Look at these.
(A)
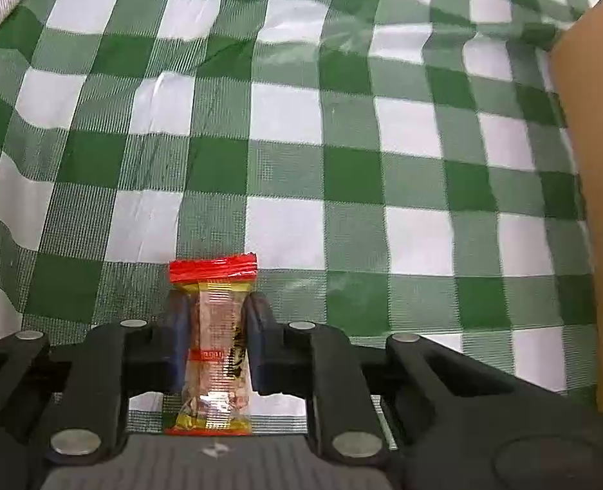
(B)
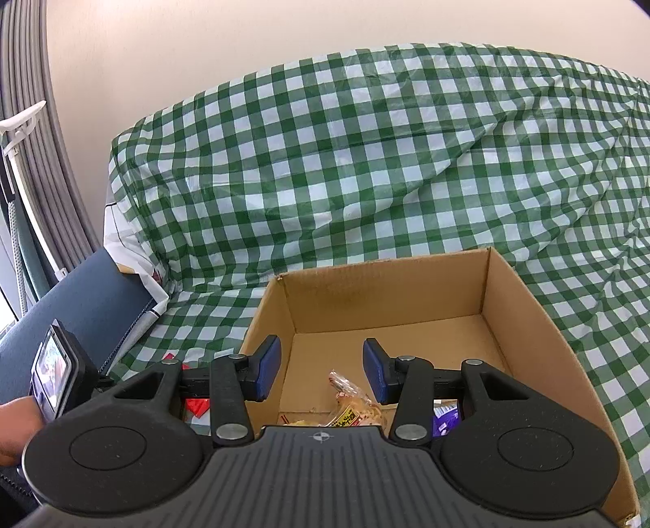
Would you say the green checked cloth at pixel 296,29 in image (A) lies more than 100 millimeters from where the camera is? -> yes
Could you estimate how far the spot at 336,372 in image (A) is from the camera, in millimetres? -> The range from the camera to the spot at 336,372 in image (A) is 87 millimeters.
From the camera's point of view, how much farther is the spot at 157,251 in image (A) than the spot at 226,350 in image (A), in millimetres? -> From the camera, the spot at 157,251 in image (A) is more distant than the spot at 226,350 in image (A) by 39 millimeters.
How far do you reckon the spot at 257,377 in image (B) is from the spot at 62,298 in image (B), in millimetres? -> The real-world distance between the spot at 257,377 in image (B) and the spot at 62,298 in image (B) is approximately 536 millimeters.
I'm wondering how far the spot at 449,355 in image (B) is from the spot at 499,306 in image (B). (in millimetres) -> The distance of the spot at 499,306 in image (B) from the spot at 449,355 in image (B) is about 86 millimeters.
